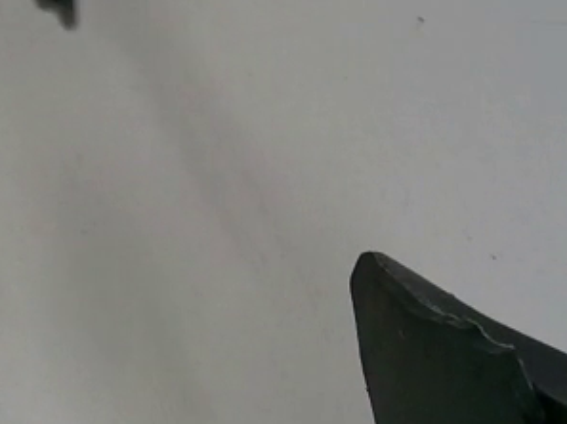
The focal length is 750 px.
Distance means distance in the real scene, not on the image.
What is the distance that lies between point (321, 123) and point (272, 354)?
13.4cm

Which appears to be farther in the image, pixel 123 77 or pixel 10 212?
pixel 123 77

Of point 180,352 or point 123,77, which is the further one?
point 123,77

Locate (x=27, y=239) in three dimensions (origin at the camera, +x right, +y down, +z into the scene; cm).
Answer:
(-12.6, 1.4, 35.7)

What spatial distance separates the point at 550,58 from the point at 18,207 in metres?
0.328

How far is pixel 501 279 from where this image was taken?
1.333 feet

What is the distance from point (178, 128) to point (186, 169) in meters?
0.024

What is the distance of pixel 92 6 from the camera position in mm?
419

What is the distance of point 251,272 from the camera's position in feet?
1.236

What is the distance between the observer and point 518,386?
0.088m

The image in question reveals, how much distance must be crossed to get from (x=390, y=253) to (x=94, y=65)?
189 millimetres

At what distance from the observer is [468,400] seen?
0.098 metres

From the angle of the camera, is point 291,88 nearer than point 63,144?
No

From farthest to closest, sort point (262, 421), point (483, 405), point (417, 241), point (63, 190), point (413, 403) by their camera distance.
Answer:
1. point (417, 241)
2. point (63, 190)
3. point (262, 421)
4. point (413, 403)
5. point (483, 405)

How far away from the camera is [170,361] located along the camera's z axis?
349mm

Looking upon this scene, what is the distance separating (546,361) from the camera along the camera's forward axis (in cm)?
9.8

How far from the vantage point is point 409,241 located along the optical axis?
0.403 m

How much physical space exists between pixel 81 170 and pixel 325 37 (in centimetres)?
16.7

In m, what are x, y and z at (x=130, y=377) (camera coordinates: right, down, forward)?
(-0.071, 0.076, 0.342)

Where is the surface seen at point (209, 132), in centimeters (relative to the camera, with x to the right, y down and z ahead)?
(-4.1, -4.3, 40.3)

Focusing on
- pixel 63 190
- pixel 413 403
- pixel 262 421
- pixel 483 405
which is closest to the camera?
pixel 483 405

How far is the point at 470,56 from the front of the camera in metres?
0.463
